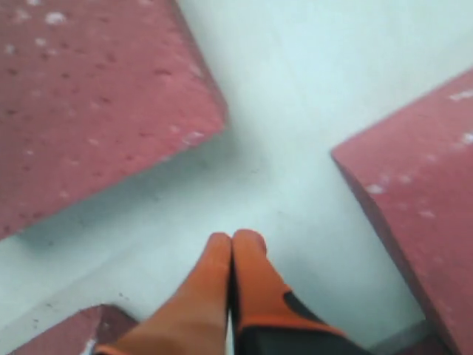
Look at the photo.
horizontal and vertical gripper correction for the brick near x=109, y=90	left by 1.3 inches, up by 2.2 inches
